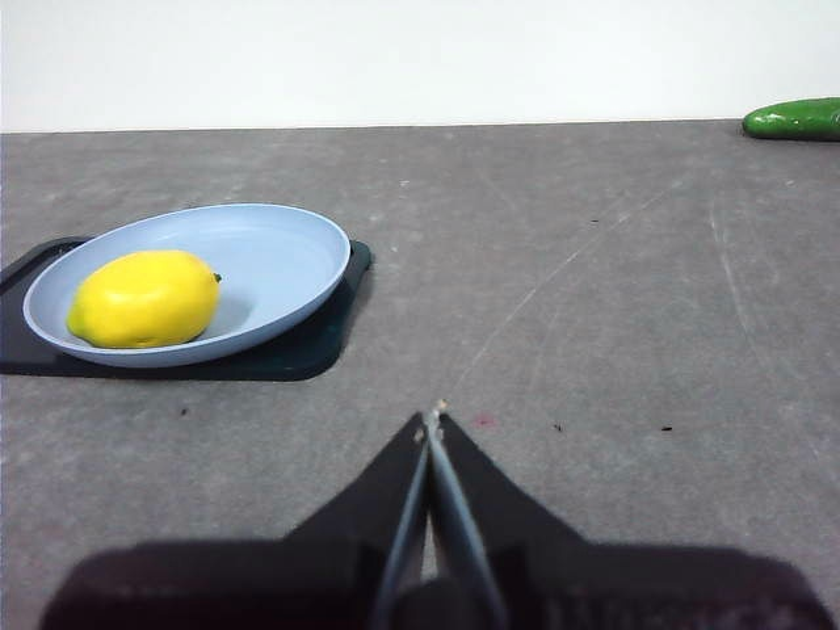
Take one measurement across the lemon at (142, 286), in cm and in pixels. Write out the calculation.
True size: about 5.6 cm
Opposite edges: (142, 251), (142, 348)
Apparent size = 348 - 251 = 97 px
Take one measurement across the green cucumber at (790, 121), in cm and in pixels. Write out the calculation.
True size: about 3.9 cm
Opposite edges: (790, 101), (790, 139)
Apparent size = 139 - 101 = 38 px
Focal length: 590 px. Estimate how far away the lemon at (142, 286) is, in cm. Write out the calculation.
Distance = focal length * true size / apparent size = 590 * 5.6 / 97 = 34.1 cm
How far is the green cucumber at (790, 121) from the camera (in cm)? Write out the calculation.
Distance = focal length * true size / apparent size = 590 * 3.9 / 38 = 60.6 cm
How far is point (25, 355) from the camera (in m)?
0.351
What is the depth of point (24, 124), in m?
0.773
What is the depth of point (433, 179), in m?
0.580
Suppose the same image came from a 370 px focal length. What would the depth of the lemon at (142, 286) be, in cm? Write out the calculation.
Distance = focal length * true size / apparent size = 370 * 5.6 / 97 = 21.4 cm
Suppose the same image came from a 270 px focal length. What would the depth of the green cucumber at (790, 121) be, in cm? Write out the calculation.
Distance = focal length * true size / apparent size = 270 * 3.9 / 38 = 27.7 cm
